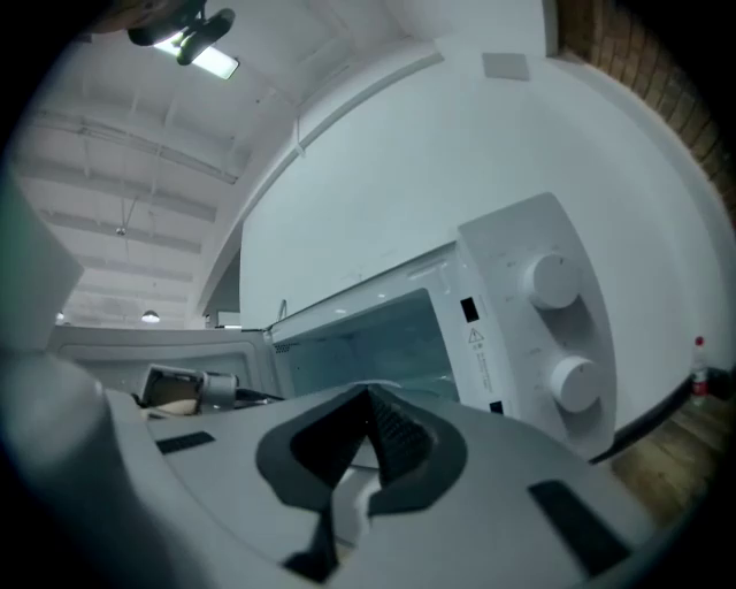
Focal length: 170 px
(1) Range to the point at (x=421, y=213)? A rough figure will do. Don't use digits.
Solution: fifty-four centimetres
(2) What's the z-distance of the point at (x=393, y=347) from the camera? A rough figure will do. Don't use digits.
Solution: forty-six centimetres
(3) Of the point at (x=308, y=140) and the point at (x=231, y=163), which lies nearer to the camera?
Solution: the point at (x=308, y=140)
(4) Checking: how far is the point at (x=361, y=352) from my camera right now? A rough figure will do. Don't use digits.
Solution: fifty-one centimetres
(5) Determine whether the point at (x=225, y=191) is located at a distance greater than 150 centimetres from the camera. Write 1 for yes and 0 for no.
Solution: 1
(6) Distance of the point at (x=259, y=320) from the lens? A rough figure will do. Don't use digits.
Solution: one hundred four centimetres
